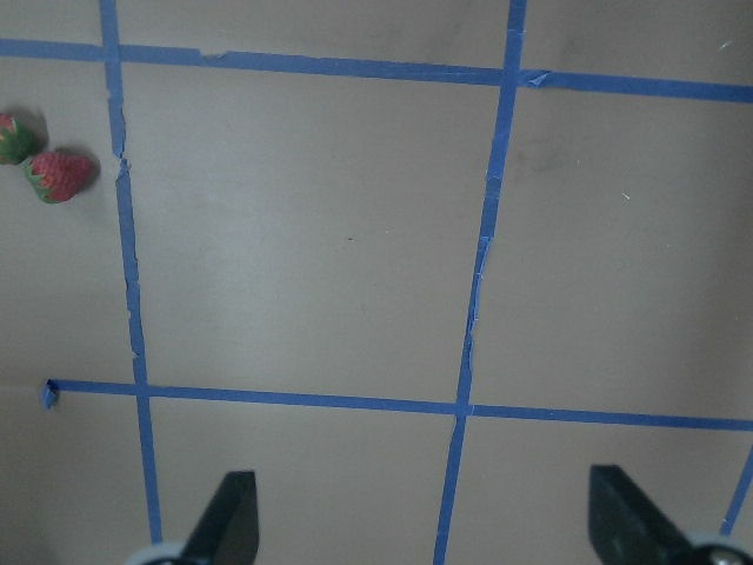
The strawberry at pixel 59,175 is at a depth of 33.7 cm.
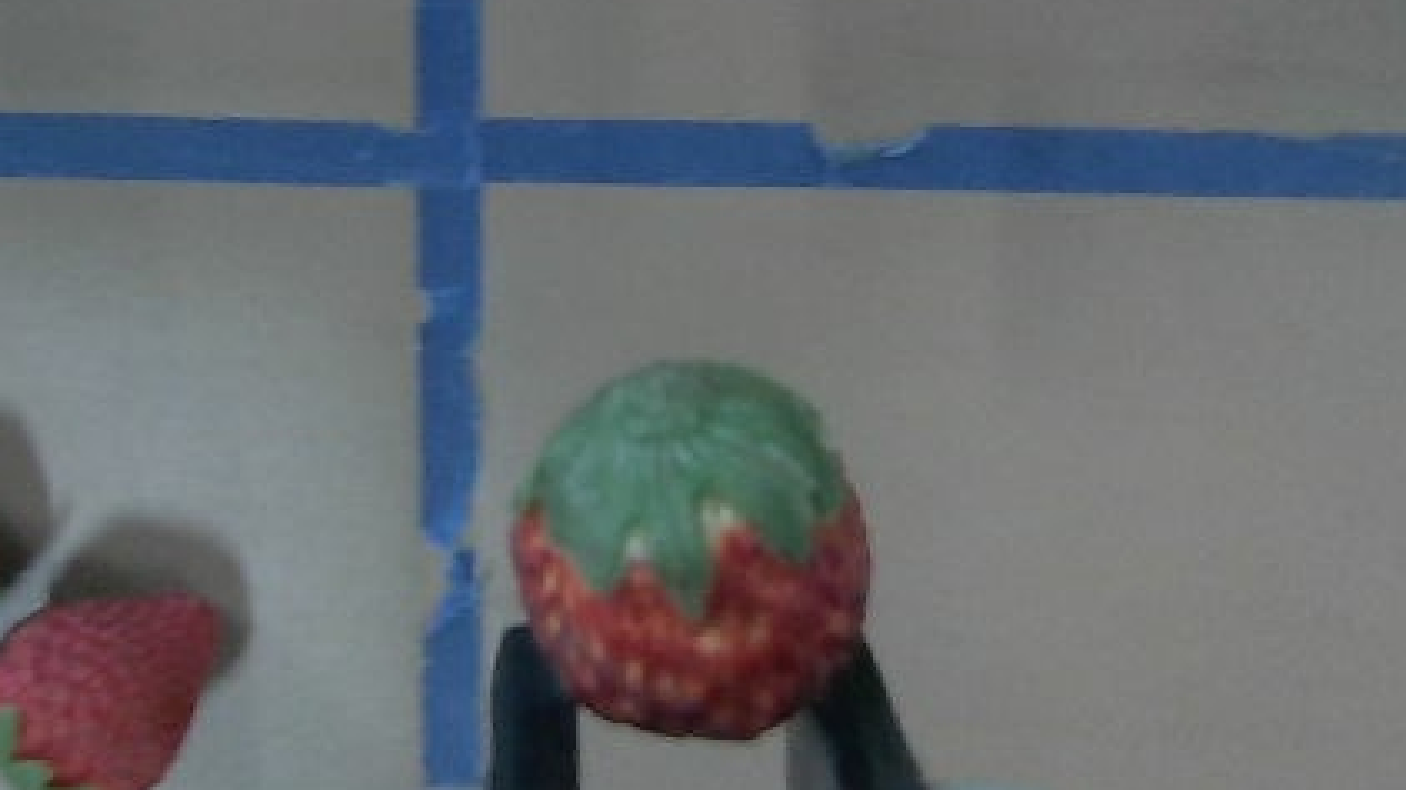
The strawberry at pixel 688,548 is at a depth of 12.5 cm.
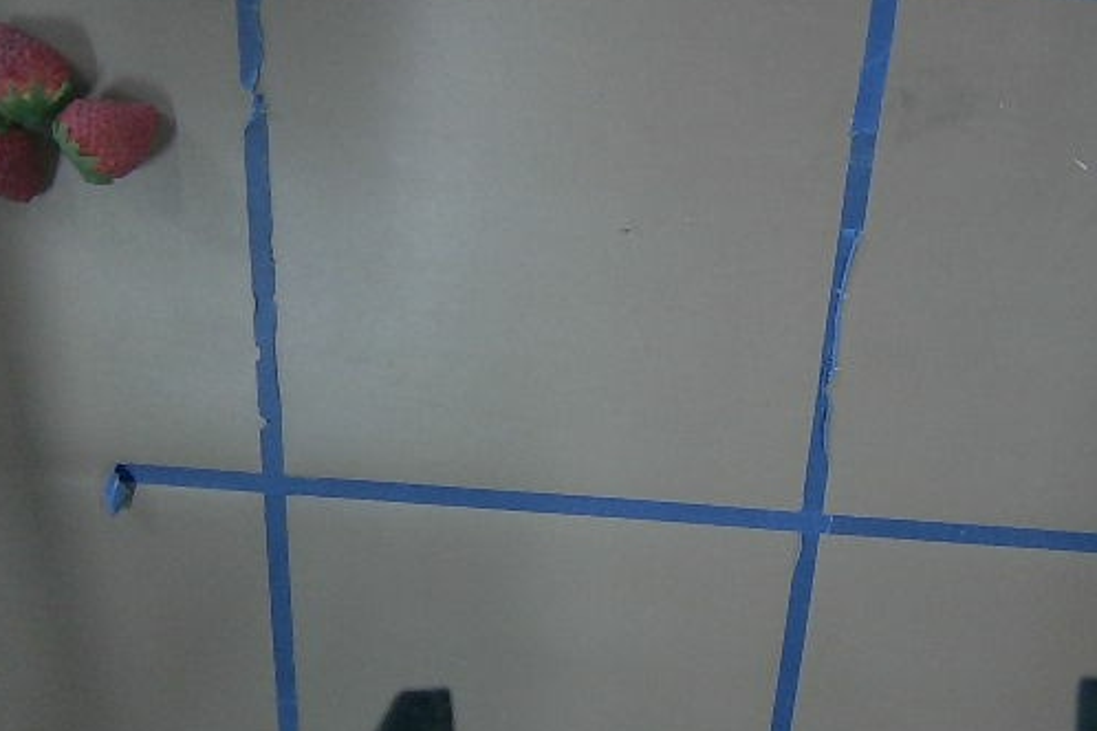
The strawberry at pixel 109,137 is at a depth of 38.5 cm.
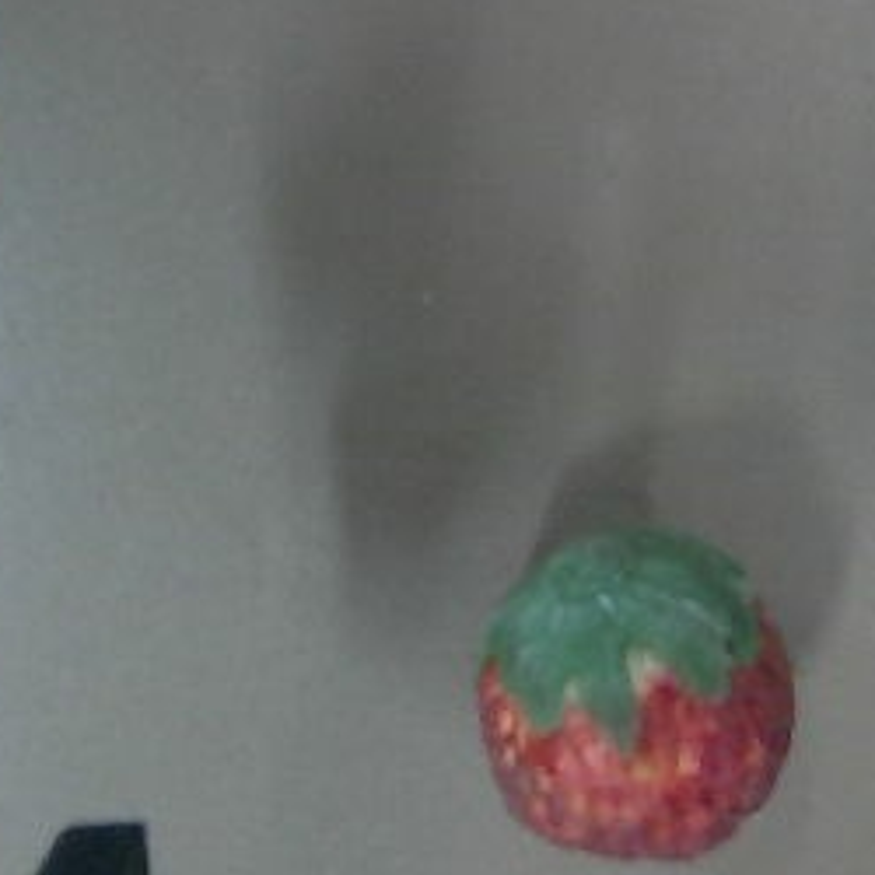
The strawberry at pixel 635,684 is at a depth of 15.2 cm.
